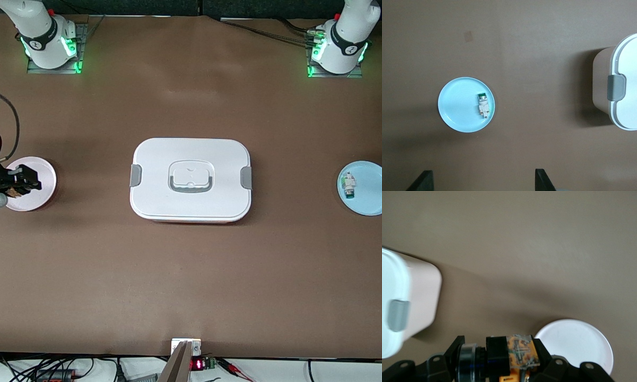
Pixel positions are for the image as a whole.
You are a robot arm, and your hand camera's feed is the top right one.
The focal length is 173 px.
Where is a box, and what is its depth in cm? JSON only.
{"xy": [618, 88], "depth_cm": 41.1}
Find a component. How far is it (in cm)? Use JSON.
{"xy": [482, 105], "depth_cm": 54.1}
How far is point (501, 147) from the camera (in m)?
0.612
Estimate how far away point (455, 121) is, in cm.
58.6
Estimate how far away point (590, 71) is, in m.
0.551
